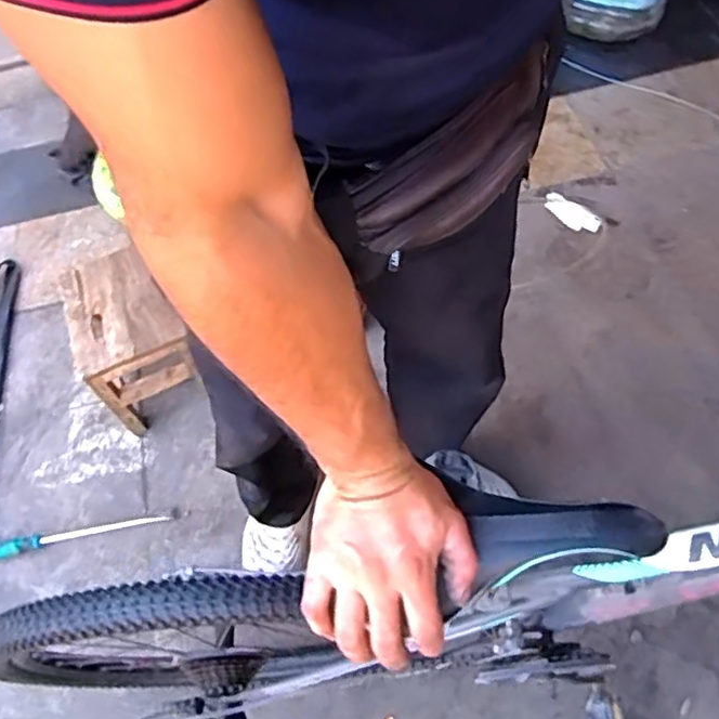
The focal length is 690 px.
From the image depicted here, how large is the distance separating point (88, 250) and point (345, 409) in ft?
4.87

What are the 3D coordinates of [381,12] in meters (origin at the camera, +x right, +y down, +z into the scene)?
(0.010, -0.150, 0.290)

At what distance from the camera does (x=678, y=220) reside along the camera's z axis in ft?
5.22

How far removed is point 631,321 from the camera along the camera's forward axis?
149.7cm

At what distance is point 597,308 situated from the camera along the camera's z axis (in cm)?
151.4

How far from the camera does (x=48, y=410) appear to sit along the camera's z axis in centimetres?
149.0

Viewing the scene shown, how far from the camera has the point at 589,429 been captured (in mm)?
1386

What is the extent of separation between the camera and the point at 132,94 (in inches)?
9.09

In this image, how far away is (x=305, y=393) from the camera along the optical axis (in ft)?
1.35

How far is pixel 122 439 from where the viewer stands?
1434mm

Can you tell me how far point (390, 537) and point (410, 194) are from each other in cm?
25.2

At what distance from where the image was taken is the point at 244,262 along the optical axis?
1.050 ft

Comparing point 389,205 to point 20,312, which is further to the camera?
point 20,312

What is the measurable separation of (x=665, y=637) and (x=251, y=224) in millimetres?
1180

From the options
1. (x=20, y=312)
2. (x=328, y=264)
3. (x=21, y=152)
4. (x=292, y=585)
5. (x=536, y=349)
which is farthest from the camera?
(x=21, y=152)

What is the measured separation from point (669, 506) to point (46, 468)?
121.6 cm

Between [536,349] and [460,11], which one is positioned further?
[536,349]

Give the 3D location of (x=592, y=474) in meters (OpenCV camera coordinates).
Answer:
(0.444, 0.218, 1.327)

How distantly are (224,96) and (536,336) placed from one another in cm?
131.6

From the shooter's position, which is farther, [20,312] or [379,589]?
[20,312]

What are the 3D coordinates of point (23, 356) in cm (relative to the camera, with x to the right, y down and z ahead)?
(-76.8, -0.7, 155.4)

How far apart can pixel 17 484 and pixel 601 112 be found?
167.0 cm

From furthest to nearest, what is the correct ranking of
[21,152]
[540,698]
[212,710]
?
[21,152]
[540,698]
[212,710]
